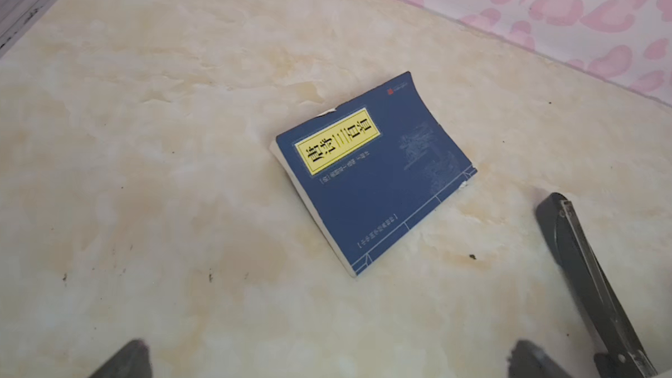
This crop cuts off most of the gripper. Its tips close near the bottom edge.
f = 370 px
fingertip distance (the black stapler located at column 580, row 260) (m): 0.358
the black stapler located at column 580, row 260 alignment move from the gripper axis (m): right: 0.245, down: 0.160
